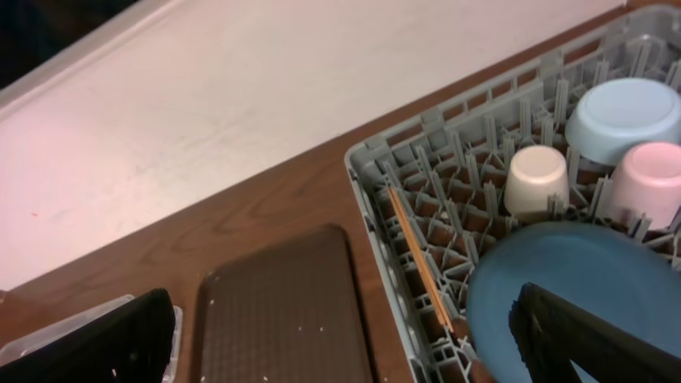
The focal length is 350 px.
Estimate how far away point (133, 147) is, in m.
0.674
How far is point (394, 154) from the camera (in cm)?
58.2
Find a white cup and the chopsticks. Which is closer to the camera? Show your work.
White cup: at (536, 178), depth ≈ 39.2 cm
Chopsticks: at (419, 261), depth ≈ 48.3 cm
Depths: 39.2 < 48.3
Closer: white cup
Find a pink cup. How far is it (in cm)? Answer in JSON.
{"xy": [654, 175], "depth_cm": 34.4}
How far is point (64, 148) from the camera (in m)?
0.651
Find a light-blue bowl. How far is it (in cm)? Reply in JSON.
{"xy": [628, 112], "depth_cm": 40.2}
